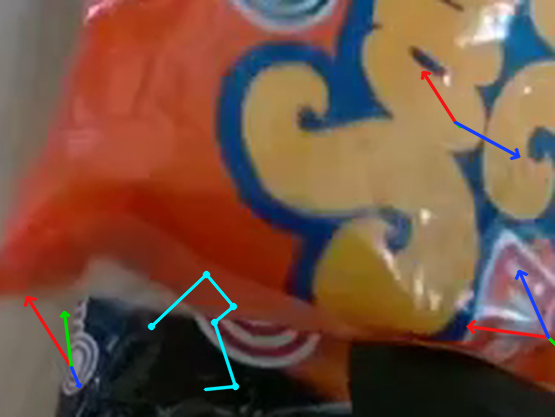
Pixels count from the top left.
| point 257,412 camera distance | 13.0 cm |
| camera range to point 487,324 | 9.3 cm |
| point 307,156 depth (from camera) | 8.7 cm |
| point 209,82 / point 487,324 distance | 3.9 cm |
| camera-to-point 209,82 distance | 8.9 cm |
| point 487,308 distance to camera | 9.3 cm |
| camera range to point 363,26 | 9.3 cm |
